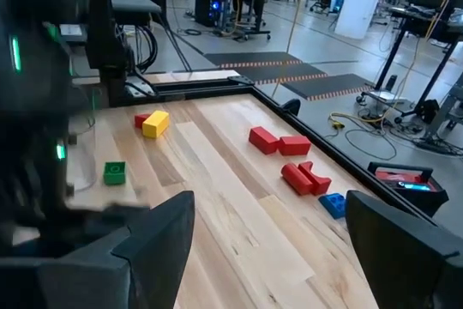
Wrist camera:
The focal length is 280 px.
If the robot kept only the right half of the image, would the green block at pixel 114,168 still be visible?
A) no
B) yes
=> A
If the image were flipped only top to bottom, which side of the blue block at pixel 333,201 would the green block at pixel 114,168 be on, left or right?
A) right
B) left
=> B
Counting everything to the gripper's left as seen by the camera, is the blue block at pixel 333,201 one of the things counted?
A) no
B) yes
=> A
